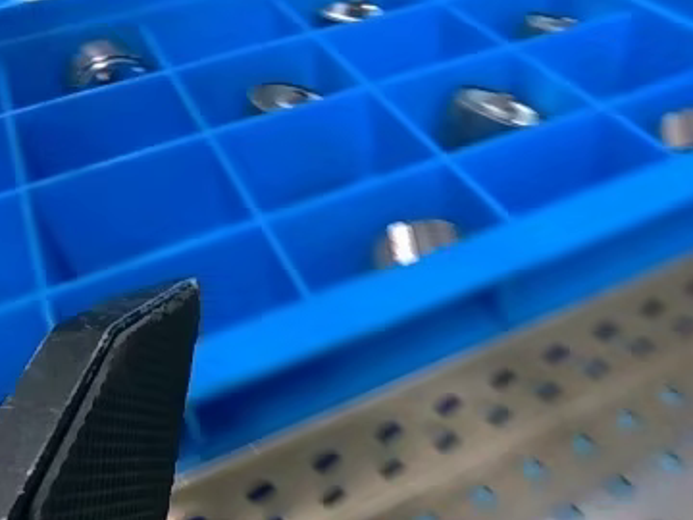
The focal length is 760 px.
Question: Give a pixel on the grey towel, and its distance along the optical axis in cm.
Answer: I don't see the grey towel anywhere in the frame.

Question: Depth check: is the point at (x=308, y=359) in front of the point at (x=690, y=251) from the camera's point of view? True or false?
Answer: true

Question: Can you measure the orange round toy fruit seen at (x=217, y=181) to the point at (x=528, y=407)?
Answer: I can't find the orange round toy fruit in this picture.

